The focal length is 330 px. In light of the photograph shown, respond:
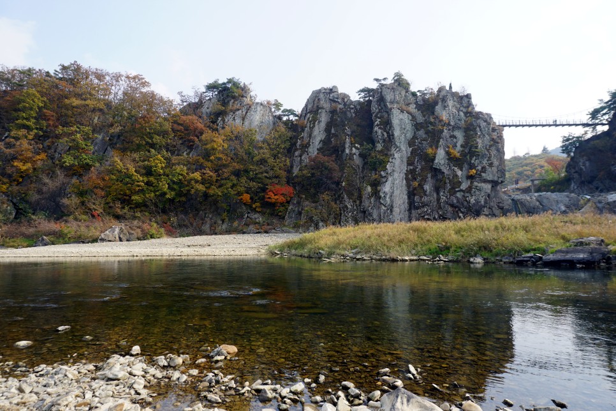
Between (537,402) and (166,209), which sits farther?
(166,209)

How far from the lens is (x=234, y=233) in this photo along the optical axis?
4372cm

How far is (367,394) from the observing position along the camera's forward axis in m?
3.96

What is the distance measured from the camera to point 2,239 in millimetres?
31844

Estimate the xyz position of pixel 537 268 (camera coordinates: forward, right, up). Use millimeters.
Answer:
(15375, 10721, -2929)

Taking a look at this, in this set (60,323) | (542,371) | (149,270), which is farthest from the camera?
(149,270)

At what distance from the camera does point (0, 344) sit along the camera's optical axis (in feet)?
19.4

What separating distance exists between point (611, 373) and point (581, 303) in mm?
4712

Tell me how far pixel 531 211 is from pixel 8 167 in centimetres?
7104

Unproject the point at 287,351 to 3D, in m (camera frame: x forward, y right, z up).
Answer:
(5.44, -0.33, -2.40)

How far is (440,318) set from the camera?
283 inches

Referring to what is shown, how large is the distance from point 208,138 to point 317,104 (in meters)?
19.3

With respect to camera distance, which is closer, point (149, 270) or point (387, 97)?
point (149, 270)

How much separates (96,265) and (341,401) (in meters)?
19.7

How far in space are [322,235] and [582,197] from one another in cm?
4287

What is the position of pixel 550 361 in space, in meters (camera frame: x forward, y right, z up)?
(4.92, 3.61, -2.33)

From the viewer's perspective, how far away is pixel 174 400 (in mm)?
3881

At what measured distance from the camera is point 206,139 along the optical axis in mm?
48062

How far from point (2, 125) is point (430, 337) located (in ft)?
221

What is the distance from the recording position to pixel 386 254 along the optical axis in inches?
817

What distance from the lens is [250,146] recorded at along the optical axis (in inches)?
1944

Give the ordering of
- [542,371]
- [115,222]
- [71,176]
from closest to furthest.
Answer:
[542,371]
[115,222]
[71,176]
